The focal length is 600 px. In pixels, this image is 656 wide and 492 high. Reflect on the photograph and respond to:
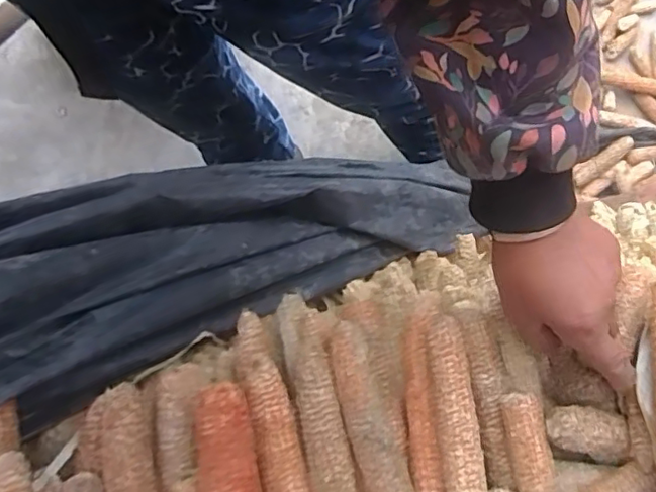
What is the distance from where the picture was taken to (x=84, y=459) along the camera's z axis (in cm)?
43.3

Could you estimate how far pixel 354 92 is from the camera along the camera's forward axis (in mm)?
761

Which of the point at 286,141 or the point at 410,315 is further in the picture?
the point at 286,141

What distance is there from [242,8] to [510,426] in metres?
0.439

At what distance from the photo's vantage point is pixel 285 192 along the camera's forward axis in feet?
1.921

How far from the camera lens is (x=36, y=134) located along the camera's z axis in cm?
126.4

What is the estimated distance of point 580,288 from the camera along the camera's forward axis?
14.47 inches

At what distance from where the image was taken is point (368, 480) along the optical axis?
16.60 inches

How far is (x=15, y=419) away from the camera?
42.8 centimetres

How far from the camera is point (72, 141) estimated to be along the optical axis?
1.237 m

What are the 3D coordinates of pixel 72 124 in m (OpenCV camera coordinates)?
(-0.470, -0.241, 1.249)

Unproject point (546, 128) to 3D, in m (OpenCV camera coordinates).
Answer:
(0.123, -0.065, 0.315)

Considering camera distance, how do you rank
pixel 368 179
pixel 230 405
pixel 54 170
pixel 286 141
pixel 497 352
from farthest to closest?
pixel 54 170
pixel 286 141
pixel 368 179
pixel 497 352
pixel 230 405

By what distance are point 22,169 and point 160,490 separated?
0.975 metres

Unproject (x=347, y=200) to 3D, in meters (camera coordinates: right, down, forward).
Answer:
(0.024, -0.048, 0.620)

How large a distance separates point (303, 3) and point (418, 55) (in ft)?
0.982

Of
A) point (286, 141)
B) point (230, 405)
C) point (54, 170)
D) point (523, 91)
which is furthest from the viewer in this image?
point (54, 170)

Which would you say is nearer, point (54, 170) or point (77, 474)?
point (77, 474)

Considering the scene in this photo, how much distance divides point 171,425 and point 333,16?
0.412 m

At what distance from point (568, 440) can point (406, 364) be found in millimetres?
124

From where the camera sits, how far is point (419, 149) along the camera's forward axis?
3.247 ft

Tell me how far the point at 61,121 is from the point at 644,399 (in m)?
1.170

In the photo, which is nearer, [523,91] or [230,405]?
[523,91]
